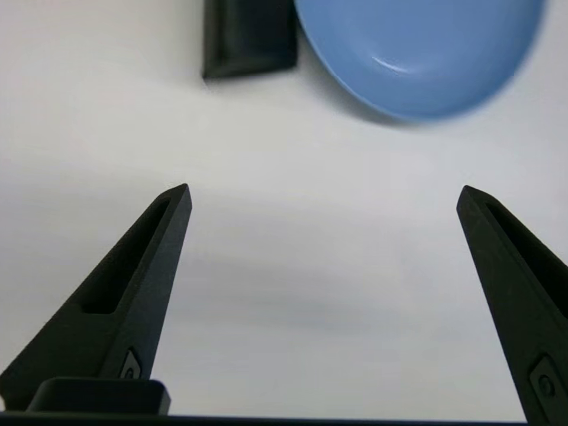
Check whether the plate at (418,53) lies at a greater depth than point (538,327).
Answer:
Yes.
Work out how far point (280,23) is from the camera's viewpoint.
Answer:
Roughly 26.7 cm.
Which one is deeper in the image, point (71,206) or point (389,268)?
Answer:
Point (389,268) is farther.
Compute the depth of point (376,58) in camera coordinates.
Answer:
Roughly 31.9 cm.
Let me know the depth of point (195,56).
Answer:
29.2 cm, roughly.
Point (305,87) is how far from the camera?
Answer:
Somewhere near 31.2 cm.
